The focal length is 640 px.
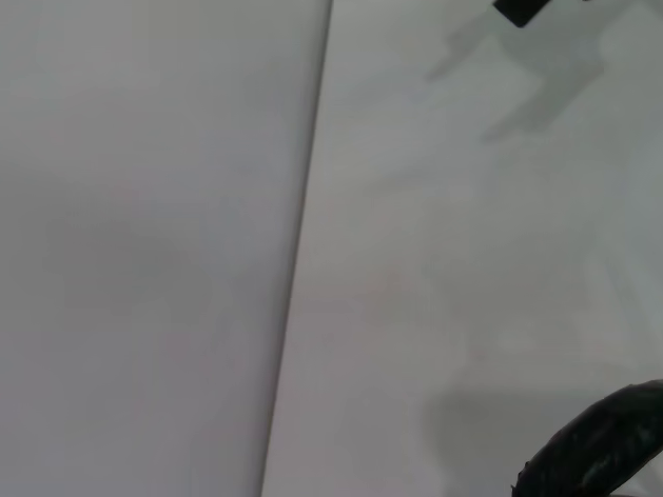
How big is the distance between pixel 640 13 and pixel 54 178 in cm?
34.4

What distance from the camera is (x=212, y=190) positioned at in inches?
16.04

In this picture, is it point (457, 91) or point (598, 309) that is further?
point (457, 91)

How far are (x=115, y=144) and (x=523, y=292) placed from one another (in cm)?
24.0

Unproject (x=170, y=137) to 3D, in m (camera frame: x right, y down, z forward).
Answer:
(-0.095, -0.065, 0.378)

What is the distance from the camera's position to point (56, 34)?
31.5cm

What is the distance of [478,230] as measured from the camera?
0.40 metres

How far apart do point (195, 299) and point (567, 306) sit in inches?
8.44

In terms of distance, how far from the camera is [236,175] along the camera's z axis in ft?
1.41

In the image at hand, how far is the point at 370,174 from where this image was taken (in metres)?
0.46

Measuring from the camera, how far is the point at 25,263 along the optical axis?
0.969ft

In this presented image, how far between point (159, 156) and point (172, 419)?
0.15 meters

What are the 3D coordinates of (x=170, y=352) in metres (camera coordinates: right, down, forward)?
(-0.093, 0.060, 0.371)

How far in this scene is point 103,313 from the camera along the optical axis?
0.33m

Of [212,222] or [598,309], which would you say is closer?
[598,309]

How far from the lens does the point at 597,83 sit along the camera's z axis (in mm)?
388

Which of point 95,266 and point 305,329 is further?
point 305,329

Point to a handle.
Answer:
(603, 449)
